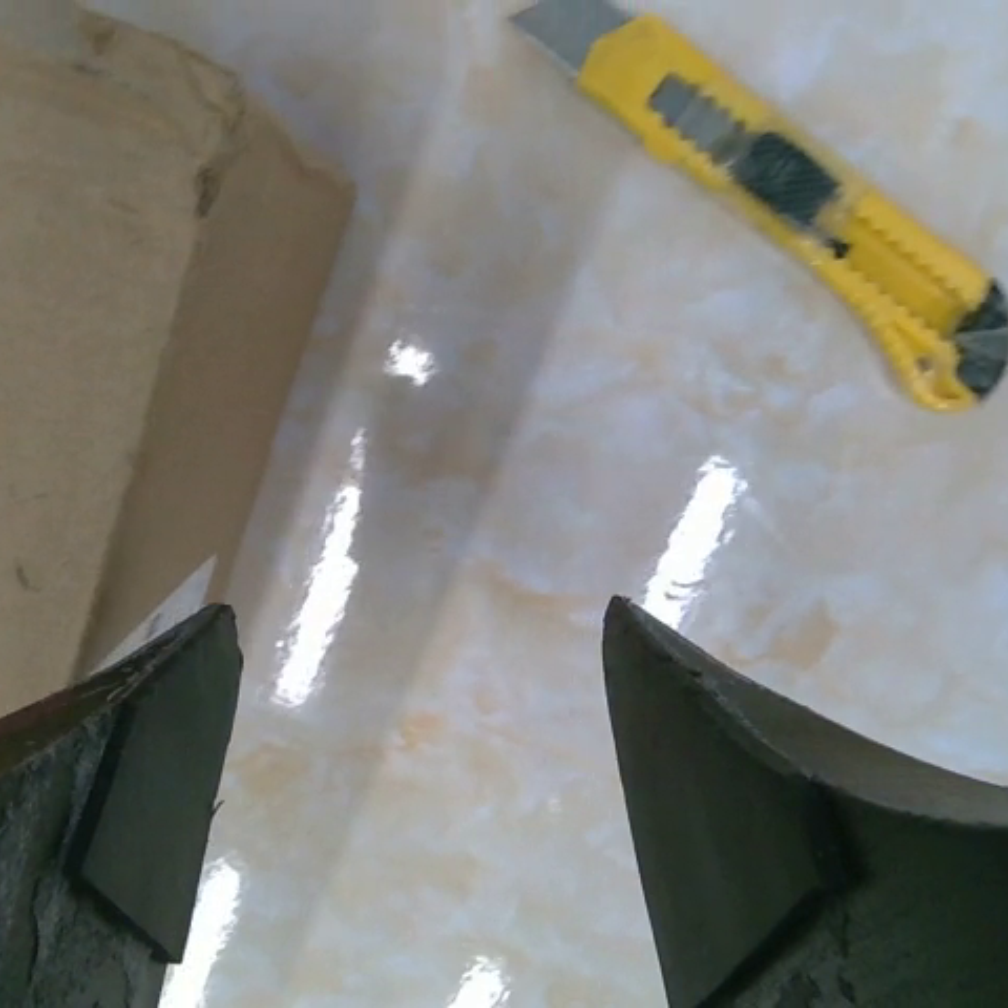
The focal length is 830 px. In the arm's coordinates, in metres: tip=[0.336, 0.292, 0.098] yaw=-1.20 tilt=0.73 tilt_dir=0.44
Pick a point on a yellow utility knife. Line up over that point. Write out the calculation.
Yellow utility knife: at (935, 313)
Going straight down, the gripper lands at: (444, 542)
Gap right in the image ≈ 0.120 m
Gap up in the image ≈ 0.062 m
Image right, in the arm's axes = (cos(yaw), sin(yaw)) = (cos(-1.20), sin(-1.20)) = (0.362, -0.932)
Image up, in the arm's axes = (-sin(yaw), cos(yaw)) = (0.932, 0.362)
Move = gap right × image right + gap up × image up = 0.120 × (0.362, -0.932) + 0.062 × (0.932, 0.362) = (0.101, -0.089) m
New position = tip + move = (0.336, 0.292) + (0.101, -0.089) = (0.437, 0.203) m
Length of the move = √(0.101² + (-0.089)²) = 0.135 m
Lined up before the move (within 0.02 m)? 0.135 ≥ 0.02, so no
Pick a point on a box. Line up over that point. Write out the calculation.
Box: at (87, 261)
Going straight down, the gripper lands at: (444, 542)
Gap right in the image ≈ -0.047 m
Gap up in the image ≈ 0.059 m
Image right, in the arm's axes = (cos(yaw), sin(yaw)) = (cos(-1.20), sin(-1.20)) = (0.362, -0.932)
Image up, in the arm's axes = (-sin(yaw), cos(yaw)) = (0.932, 0.362)
Move = gap right × image right + gap up × image up = -0.047 × (0.362, -0.932) + 0.059 × (0.932, 0.362) = (0.038, 0.065) m
New position = tip + move = (0.336, 0.292) + (0.038, 0.065) = (0.374, 0.357) m
Length of the move = √(0.038² + 0.065²) = 0.075 m
Lined up before the move (within 0.02 m)? 0.075 ≥ 0.02, so no
